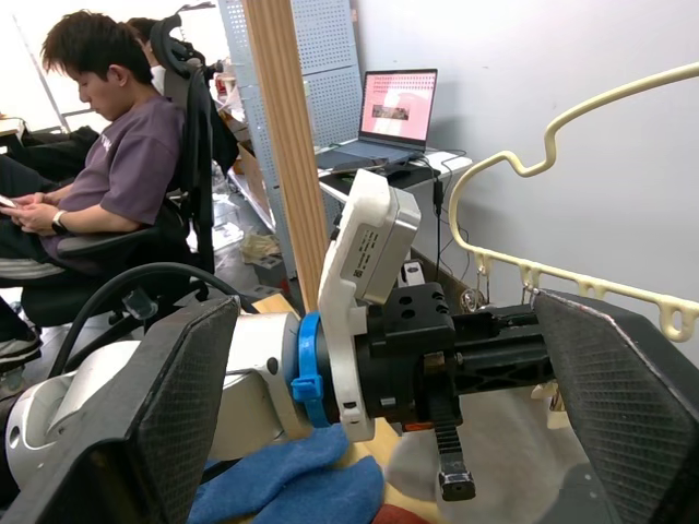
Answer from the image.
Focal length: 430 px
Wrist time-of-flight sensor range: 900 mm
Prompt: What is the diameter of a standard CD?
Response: A standard CD is 12 centimetres in diameter.

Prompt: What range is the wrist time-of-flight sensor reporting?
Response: The wrist time-of-flight sensor reports a range of 900 mm.

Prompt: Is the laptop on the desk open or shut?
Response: The laptop is open, with its screen lit.

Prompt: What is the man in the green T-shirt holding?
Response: His T-shirt is purple; he's holding a phone.

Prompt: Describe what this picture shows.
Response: A robot arm with a black gripper is in the foreground near a cream-coloured hanger and some socks, with people seated and a laptop on a desk behind it.

Prompt: Depth reading at the person at (108, 154)? Tell me briefly.
Response: Roughly 1.08 metres from the viewpoint.

